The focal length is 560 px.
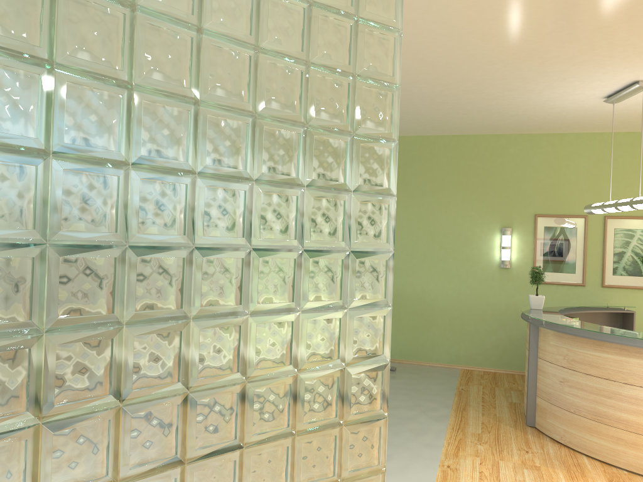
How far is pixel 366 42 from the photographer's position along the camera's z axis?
194 centimetres

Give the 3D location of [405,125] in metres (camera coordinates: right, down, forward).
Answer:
(1.18, -1.63, 7.82)

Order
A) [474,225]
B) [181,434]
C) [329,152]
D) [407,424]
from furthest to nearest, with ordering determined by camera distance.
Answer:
[474,225], [407,424], [329,152], [181,434]

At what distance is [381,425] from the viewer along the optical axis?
2.00m

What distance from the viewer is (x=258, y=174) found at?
5.50 ft

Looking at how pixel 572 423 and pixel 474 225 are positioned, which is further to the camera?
pixel 474 225

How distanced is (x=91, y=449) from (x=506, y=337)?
7.59 m

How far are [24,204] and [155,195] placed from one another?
327mm

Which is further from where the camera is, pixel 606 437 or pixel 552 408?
pixel 552 408

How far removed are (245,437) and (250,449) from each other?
0.04 meters

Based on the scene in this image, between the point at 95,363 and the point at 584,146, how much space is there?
313 inches

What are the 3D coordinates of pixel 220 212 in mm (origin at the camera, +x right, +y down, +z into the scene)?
(-289, -82, 1597)

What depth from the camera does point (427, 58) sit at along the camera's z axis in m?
4.98

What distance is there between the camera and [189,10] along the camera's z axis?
1510mm

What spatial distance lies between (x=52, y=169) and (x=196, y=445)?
0.84m

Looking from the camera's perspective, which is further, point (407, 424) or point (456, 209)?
point (456, 209)

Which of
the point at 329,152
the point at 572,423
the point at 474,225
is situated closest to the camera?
the point at 329,152

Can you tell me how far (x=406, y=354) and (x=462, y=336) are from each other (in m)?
0.89

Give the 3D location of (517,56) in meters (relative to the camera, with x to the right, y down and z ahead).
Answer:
(1.71, -1.61, 4.86)

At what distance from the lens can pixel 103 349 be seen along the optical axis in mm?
1355

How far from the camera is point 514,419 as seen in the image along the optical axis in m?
5.95

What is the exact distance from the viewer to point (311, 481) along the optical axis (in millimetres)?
1840

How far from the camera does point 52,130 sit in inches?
48.9
